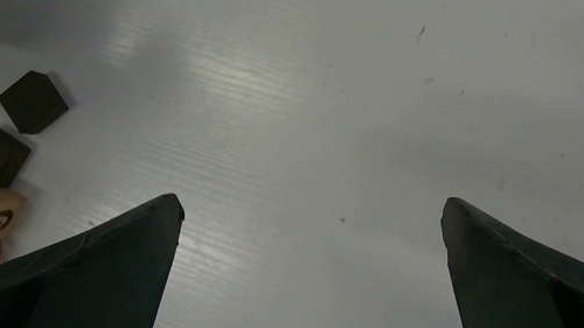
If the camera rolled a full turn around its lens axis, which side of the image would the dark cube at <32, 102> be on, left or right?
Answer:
left
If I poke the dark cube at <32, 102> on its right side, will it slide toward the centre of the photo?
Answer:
no
